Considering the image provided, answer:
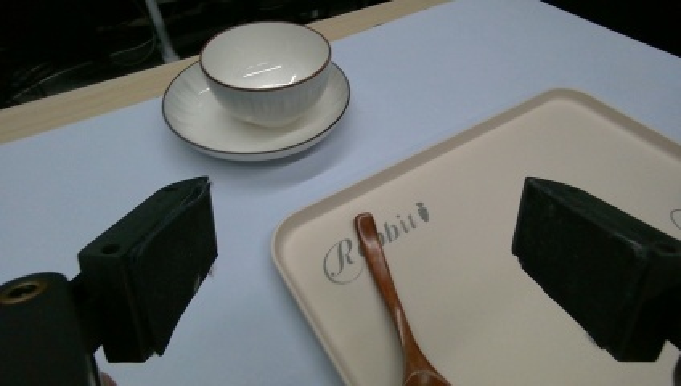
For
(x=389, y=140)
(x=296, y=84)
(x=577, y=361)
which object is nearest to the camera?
(x=577, y=361)

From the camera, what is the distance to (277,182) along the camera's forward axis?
30.7cm

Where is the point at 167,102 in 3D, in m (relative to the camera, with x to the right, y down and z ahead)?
(-0.164, -0.086, 0.329)

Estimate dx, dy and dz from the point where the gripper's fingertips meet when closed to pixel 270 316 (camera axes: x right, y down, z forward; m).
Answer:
(-0.057, 0.080, 0.122)

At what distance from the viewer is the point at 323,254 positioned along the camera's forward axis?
26.0cm

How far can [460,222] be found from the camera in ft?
0.920

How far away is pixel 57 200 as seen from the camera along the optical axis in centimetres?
29.2

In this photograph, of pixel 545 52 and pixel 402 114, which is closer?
pixel 402 114

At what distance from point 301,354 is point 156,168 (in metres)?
0.213

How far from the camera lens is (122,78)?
0.442 meters

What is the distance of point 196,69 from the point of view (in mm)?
367

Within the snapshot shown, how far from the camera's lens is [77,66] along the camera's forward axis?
1547mm

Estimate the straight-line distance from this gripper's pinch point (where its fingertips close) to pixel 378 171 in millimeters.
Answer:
189

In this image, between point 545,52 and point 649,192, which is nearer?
point 649,192

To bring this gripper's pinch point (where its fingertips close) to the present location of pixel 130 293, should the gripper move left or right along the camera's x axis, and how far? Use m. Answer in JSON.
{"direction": "left", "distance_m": 0.048}

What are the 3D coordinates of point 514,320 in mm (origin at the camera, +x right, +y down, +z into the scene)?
(116, 85, 230)

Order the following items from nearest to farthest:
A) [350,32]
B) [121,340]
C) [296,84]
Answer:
[121,340] → [296,84] → [350,32]

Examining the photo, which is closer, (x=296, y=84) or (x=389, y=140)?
(x=296, y=84)

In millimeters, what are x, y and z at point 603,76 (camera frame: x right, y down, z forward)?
(323, -144, 426)

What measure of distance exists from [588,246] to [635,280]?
0.037 ft

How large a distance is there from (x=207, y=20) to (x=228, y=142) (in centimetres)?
182.6

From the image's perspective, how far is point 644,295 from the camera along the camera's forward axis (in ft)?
0.206

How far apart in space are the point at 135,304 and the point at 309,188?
0.241m

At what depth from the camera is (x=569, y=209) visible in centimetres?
7.8

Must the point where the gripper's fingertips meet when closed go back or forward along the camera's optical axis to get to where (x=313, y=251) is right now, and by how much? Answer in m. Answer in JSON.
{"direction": "forward", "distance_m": 0.150}

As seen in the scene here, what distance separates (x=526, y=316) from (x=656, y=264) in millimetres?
198

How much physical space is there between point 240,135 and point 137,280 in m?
0.286
